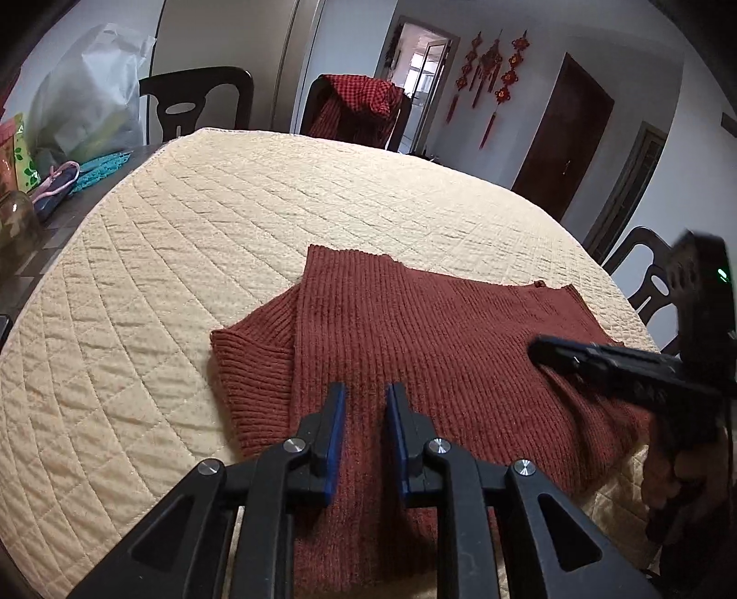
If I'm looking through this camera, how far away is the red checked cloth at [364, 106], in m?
It's about 0.763 meters away.
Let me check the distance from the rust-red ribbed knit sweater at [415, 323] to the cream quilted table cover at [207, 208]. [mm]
Around 224 millimeters.
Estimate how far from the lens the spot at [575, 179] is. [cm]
About 200.9 centimeters.
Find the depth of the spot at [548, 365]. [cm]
Close to 16.7 centimeters.
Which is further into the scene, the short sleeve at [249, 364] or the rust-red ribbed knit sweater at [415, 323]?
The rust-red ribbed knit sweater, it's more distant.
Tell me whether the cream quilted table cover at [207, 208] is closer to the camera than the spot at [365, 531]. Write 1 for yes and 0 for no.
0
